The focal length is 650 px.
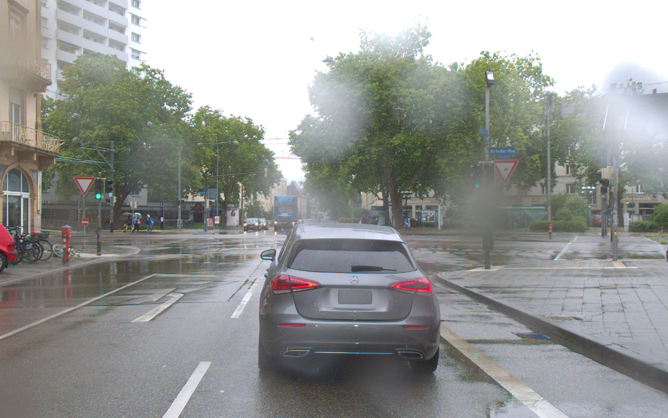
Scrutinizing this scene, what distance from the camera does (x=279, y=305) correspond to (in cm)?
581

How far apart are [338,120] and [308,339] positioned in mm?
61367

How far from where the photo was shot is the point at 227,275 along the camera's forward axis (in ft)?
18.8

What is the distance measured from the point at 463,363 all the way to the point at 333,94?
57018 millimetres

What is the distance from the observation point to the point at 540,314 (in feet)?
31.8

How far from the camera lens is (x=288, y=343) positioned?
5.72 meters

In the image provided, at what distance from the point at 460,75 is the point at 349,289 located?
56.6 m

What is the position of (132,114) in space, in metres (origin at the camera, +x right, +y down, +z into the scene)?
(-24.06, -10.72, 77.07)

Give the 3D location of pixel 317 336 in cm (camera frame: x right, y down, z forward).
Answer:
(-15, 107, 572)

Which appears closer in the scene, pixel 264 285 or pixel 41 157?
pixel 264 285

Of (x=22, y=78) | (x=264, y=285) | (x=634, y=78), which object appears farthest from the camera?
(x=22, y=78)

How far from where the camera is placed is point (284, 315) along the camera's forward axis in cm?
572

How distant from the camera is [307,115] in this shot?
6803cm

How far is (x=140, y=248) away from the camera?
31.9m

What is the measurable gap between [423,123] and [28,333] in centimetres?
5226

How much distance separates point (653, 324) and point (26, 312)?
998 centimetres

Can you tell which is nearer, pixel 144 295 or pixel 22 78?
pixel 144 295

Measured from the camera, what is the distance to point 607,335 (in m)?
8.04

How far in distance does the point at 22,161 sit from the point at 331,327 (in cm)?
3134

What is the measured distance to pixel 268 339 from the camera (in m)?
5.70

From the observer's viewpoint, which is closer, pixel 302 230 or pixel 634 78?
pixel 302 230

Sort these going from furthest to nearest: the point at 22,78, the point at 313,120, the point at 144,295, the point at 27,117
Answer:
the point at 313,120 → the point at 27,117 → the point at 22,78 → the point at 144,295

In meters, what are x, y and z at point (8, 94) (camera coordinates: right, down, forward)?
(-15.79, -5.30, 31.28)
